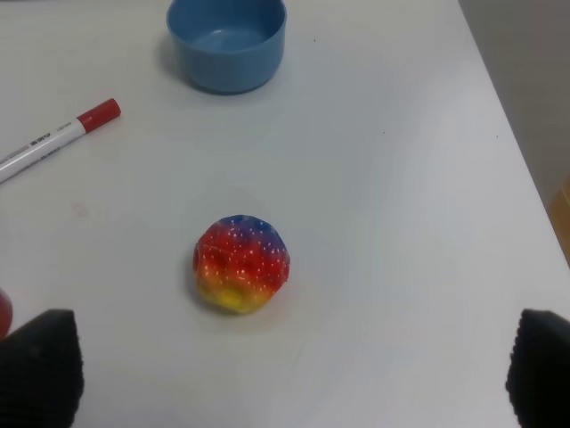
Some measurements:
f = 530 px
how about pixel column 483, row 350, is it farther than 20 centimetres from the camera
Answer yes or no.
yes
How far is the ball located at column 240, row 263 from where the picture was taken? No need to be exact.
36 centimetres
